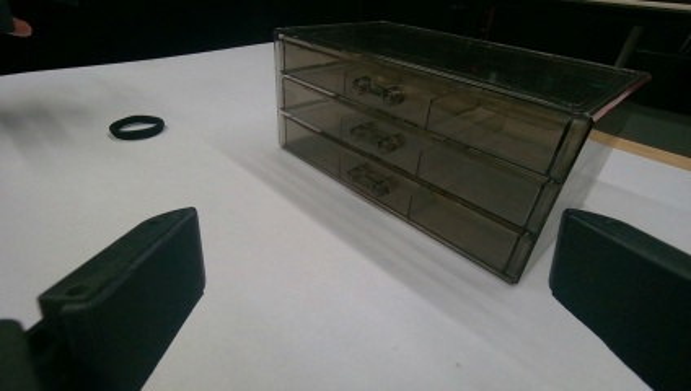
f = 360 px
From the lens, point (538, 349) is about 172 millimeters away.
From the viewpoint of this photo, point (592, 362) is 167 millimeters away.
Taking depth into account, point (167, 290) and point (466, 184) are 174 millimeters apart.
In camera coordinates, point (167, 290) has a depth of 71 millimeters.
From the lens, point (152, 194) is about 266 millimeters away.
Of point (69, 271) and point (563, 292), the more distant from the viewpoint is point (69, 271).
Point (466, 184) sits 206 millimeters from the camera.
